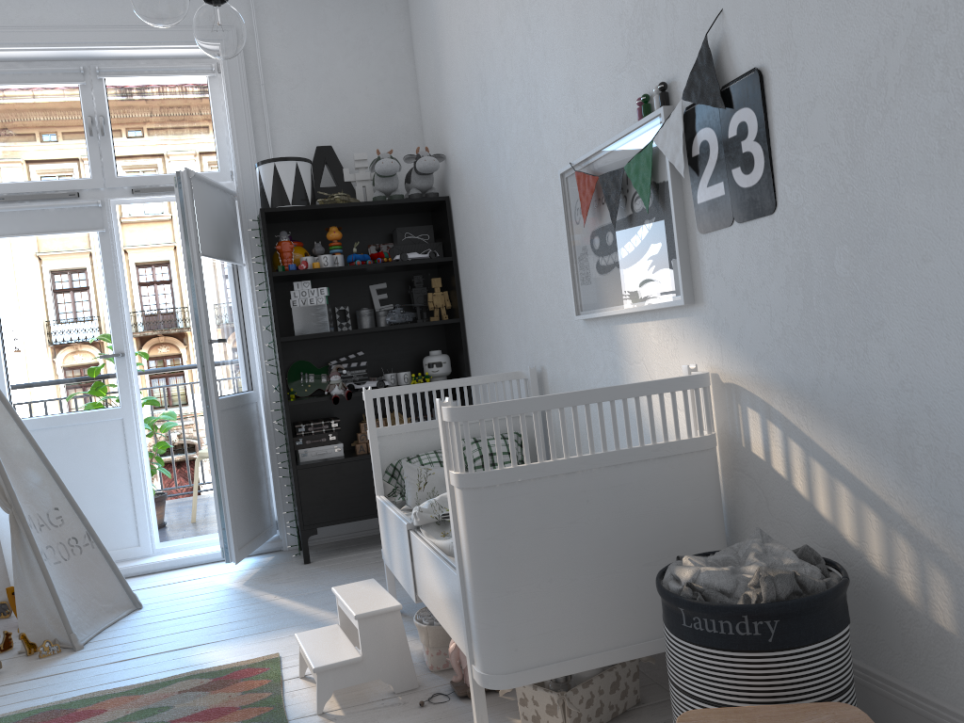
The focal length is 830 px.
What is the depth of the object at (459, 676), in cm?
228.4
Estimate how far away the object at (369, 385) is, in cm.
412.3
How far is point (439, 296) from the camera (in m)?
4.221
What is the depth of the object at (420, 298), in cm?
428.5
